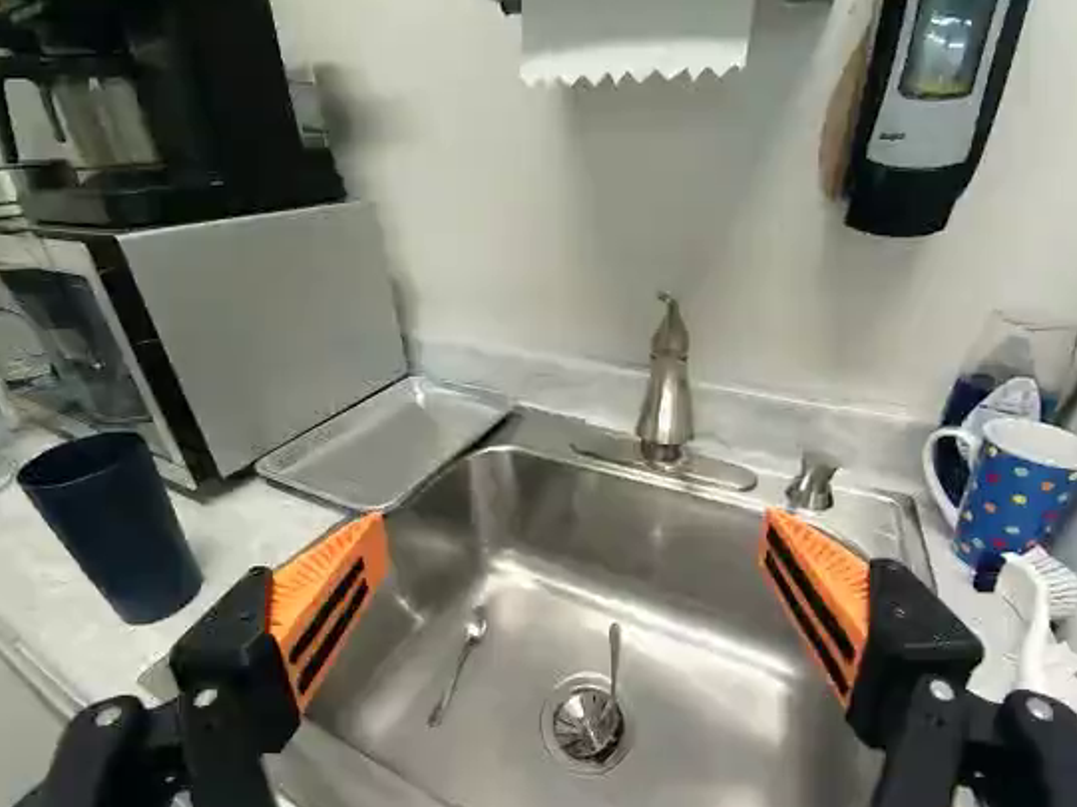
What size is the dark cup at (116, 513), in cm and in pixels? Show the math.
Real size ≈ 17.7 cm
Endpoints: (66, 442), (182, 604)
Apparent size = √((182 − 66)² + (604 − 442)²) = 199 px
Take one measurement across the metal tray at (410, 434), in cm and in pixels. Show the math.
Real size ≈ 31.0 cm
Endpoints: (306, 494), (481, 395)
Apparent size = √((481 − 306)² + (494 − 395)²) = 201 px
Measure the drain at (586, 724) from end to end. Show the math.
Real size ≈ 9.9 cm
Endpoints: (546, 745), (622, 707)
Apparent size = √((622 − 546)² + (745 − 707)²) = 85 px
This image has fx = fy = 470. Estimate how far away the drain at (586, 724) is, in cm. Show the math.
Distance from the camera = focal length × real size / apparent size = 470 × 9.9 / 85 = 54.7 cm
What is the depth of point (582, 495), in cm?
66.4
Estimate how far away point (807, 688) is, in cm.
55.7
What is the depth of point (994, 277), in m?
0.495
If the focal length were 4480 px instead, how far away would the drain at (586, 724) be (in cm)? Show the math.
Distance from the camera = focal length × real size / apparent size = 4480 × 9.9 / 85 = 521.8 cm
